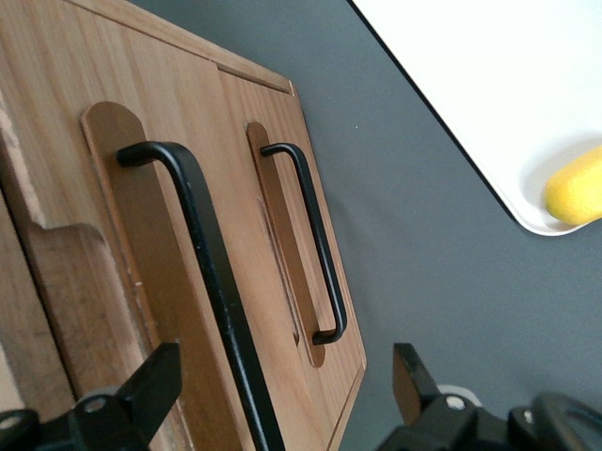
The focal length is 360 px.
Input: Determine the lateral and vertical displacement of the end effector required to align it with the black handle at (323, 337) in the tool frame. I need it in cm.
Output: 2cm right; 6cm down.
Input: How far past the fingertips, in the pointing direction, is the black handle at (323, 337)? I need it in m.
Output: 0.14m.
